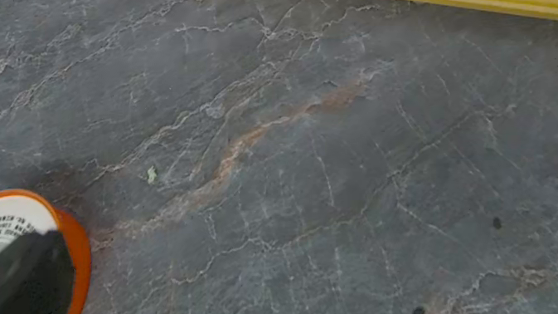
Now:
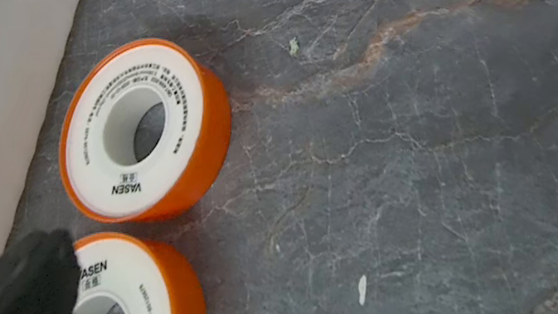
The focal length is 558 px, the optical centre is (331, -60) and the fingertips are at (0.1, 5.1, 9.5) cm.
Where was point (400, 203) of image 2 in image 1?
[254, 305]
